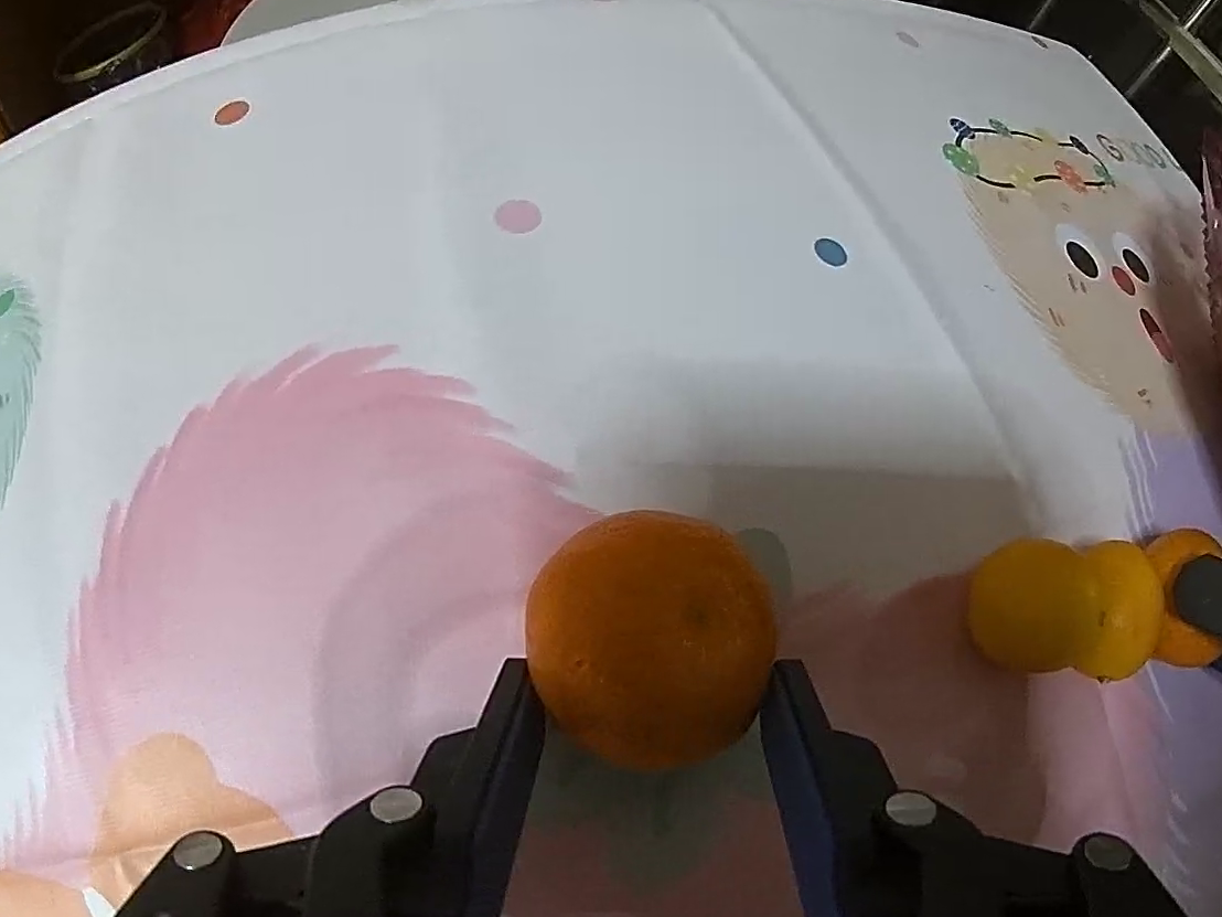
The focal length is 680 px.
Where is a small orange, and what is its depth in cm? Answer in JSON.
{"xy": [649, 619], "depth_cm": 10.3}
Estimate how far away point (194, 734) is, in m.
0.113
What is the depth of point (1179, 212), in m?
0.267
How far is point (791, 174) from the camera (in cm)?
19.3
